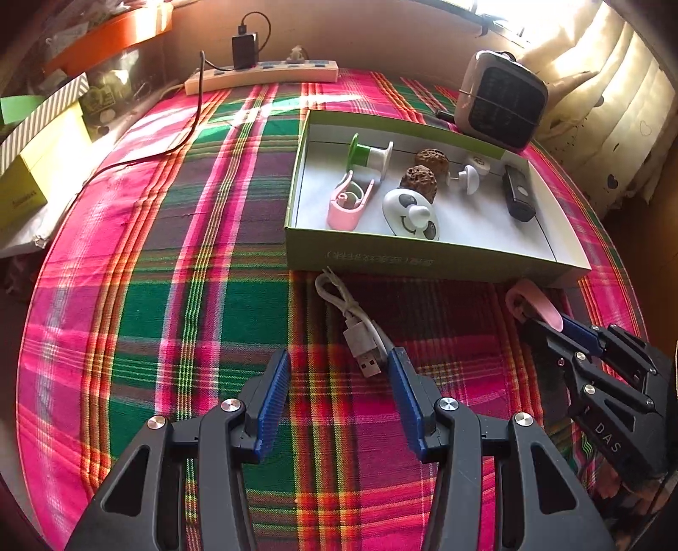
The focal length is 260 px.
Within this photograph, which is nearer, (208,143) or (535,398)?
(535,398)

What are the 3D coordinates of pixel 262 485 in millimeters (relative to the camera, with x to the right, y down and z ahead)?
(-37, 94, 95)

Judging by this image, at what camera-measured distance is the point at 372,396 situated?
12.2 centimetres

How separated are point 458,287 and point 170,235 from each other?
0.200 m

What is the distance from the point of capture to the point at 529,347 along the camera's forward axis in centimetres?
14.3

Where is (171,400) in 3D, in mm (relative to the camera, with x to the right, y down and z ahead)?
(-88, 59, 108)

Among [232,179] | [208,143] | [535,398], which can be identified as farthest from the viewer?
[208,143]

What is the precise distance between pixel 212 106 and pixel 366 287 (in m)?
0.325

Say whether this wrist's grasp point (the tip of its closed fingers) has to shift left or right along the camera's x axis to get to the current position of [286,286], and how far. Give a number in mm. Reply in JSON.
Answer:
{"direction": "left", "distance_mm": 29}

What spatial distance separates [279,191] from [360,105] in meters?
0.198

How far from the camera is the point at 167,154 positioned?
0.198 m

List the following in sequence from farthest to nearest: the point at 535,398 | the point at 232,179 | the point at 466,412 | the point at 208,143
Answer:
the point at 208,143, the point at 232,179, the point at 535,398, the point at 466,412

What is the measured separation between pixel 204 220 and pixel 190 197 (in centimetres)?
3.3

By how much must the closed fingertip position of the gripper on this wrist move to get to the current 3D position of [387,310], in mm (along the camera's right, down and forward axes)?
(28, -22, 15)

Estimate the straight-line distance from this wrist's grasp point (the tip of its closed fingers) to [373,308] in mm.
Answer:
34

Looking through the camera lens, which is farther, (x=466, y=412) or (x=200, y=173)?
(x=200, y=173)

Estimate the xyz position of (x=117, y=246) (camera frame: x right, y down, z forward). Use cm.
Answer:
(-17.0, -3.1, 14.5)

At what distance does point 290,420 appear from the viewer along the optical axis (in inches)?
4.43

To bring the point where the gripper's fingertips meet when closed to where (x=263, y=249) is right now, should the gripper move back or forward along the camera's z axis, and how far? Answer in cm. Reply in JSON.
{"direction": "forward", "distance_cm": 2.5}

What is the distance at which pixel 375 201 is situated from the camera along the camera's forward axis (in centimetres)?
18.2

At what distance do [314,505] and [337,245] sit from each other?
0.130m

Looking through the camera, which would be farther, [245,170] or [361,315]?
[245,170]

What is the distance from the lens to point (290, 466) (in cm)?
10.2

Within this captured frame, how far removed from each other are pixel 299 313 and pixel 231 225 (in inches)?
3.11

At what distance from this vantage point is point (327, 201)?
17.7 centimetres

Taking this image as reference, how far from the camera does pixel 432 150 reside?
0.633 ft

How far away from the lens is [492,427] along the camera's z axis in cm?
6.7
